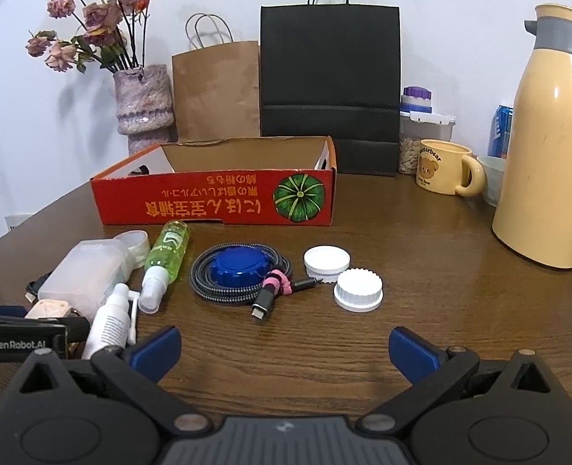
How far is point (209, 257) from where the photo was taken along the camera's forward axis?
296mm

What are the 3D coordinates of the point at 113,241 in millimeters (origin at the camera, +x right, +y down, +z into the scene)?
(-167, 7, 279)

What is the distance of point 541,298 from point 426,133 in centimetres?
38.8

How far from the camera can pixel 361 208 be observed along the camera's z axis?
434mm

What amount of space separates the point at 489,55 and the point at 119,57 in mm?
805

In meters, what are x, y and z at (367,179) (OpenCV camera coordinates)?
(0.144, -0.096, 0.553)

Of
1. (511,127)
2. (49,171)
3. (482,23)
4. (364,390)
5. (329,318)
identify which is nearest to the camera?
(364,390)

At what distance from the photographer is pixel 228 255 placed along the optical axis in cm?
29.1

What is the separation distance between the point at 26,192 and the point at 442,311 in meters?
1.312

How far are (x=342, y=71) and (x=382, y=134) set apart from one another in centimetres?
13.6

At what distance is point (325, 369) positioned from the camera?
0.192 meters

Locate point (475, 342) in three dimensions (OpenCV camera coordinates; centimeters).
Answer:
(14.4, 8.2, 20.1)

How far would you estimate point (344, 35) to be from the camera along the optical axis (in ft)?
1.581

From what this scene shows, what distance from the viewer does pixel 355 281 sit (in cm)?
25.2

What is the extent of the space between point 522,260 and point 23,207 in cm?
146.3

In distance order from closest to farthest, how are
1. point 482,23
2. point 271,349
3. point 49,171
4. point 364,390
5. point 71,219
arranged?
point 364,390 → point 271,349 → point 71,219 → point 482,23 → point 49,171

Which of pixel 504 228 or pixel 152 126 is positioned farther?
pixel 152 126

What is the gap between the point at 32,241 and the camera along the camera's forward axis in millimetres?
384

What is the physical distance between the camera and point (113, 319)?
0.199 m

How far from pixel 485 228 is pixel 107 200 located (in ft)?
1.701

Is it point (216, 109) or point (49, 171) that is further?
point (49, 171)

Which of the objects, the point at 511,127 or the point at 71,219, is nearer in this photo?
the point at 511,127

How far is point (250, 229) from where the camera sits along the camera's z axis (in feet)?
1.238
